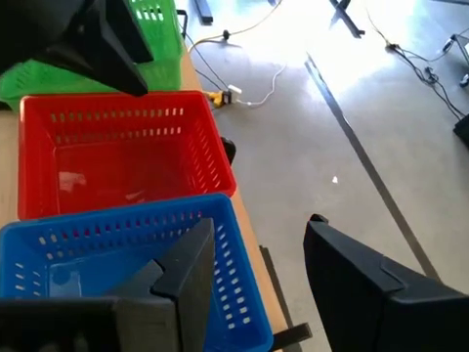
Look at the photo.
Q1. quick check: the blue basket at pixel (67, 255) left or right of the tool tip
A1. That's left.

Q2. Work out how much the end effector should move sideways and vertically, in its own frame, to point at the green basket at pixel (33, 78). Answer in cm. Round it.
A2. You'd move 19 cm left and 4 cm up.

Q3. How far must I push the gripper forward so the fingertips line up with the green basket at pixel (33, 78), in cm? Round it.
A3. Approximately 19 cm.

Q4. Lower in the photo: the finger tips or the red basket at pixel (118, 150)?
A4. The finger tips are lower in the photo.

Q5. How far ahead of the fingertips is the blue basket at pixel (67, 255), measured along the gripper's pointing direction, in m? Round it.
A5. 0.11 m or so.

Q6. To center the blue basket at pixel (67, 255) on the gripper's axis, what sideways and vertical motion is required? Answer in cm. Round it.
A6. It's 14 cm left and 9 cm down.

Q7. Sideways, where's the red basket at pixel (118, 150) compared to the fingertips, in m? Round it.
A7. Maybe 0.13 m left.

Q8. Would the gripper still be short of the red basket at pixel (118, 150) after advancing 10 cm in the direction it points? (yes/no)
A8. Yes

